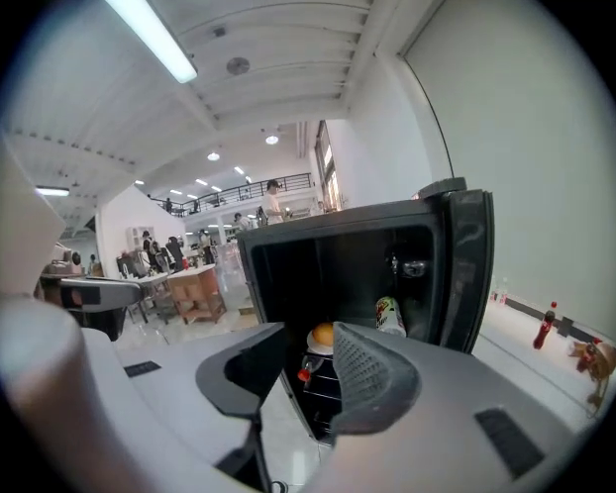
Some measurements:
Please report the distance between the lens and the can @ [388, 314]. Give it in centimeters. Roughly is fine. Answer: 41
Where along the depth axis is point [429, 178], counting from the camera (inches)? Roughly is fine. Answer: 36
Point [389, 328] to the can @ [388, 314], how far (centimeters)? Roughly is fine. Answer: 6
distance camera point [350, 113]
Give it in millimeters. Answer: 1899
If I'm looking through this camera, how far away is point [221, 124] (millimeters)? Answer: 1728
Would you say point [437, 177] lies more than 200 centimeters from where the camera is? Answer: No.
